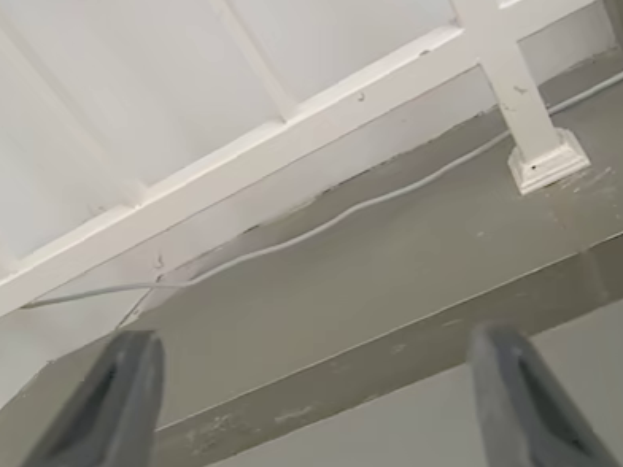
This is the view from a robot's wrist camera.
In the real scene, pixel (393, 466) and pixel (175, 48) are separated by 56.5 centimetres, point to point.
Of pixel (318, 188) and pixel (393, 466), the shallower in depth is pixel (393, 466).
The distance from the camera to pixel (147, 138) is 103.8 centimetres.
Seen from the camera, pixel (428, 43) lies at a depth of 75.0 centimetres.
